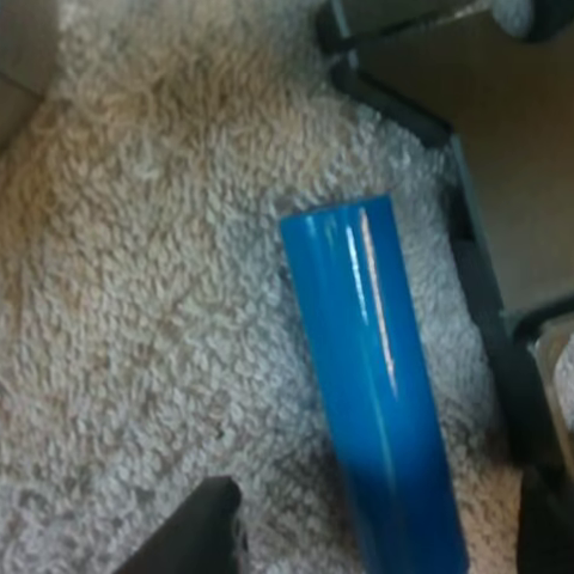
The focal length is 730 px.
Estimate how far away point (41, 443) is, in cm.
11.4
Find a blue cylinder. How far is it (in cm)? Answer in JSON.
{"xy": [342, 248], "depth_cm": 10.5}
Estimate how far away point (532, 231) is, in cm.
11.0
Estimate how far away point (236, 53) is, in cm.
11.0
